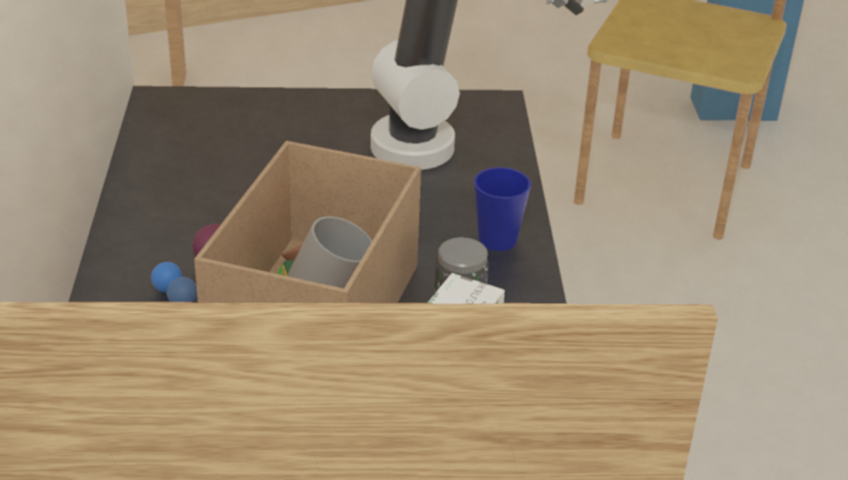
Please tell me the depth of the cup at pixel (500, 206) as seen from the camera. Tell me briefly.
Close to 1.86 m.
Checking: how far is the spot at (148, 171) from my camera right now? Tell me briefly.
2.07 m or so.
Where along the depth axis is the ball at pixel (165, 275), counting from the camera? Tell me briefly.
About 1.79 m from the camera.
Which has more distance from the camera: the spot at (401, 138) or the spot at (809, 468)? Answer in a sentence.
The farther one is the spot at (809, 468).
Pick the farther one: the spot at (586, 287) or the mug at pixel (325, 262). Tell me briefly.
The spot at (586, 287).
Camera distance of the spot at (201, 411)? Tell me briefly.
About 1.14 m from the camera.
